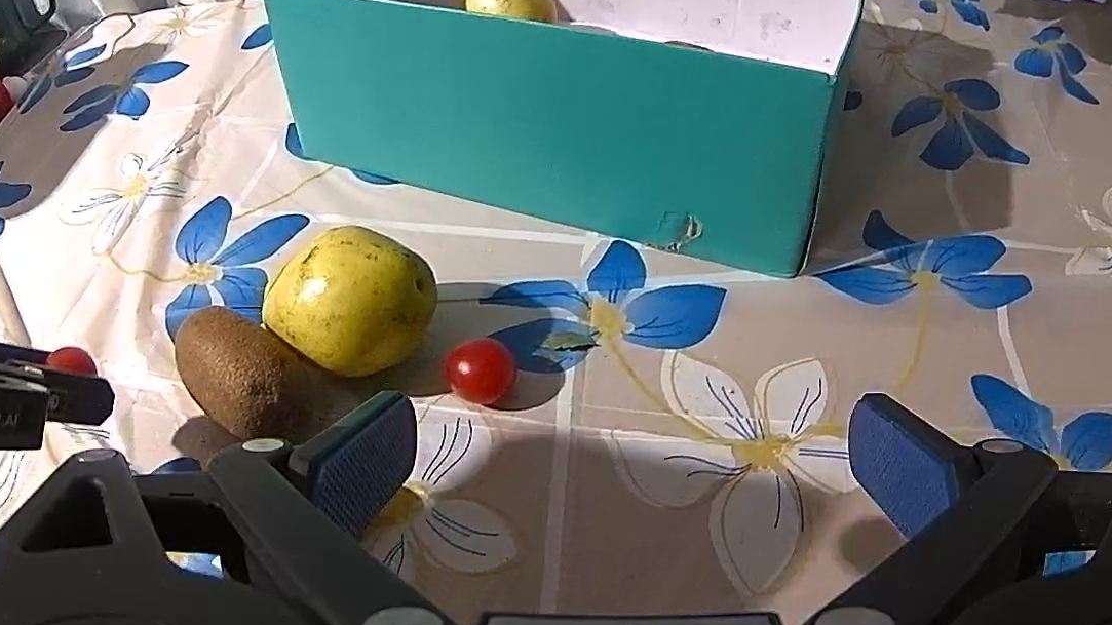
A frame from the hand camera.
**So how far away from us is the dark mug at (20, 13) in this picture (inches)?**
It's about 20.8 inches away.

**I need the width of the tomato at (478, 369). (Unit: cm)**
My estimate is 2.7 centimetres.

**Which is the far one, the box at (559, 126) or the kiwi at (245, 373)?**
The box, it's more distant.

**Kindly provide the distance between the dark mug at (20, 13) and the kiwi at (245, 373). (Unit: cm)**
roughly 56.8 centimetres

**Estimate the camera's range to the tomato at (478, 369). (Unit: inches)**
11.3 inches.

